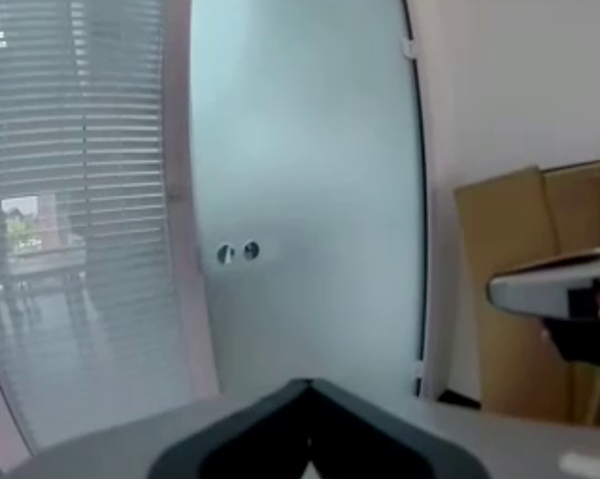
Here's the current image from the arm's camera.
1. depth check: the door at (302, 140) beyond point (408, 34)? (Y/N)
N
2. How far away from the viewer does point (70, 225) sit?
About 40.3 cm.
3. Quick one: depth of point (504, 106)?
It's roughly 88.6 cm from the lens.
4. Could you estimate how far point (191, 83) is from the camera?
52.2 cm or so.
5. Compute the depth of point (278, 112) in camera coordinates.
The depth is 65.0 cm.
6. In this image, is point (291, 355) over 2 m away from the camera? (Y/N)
N
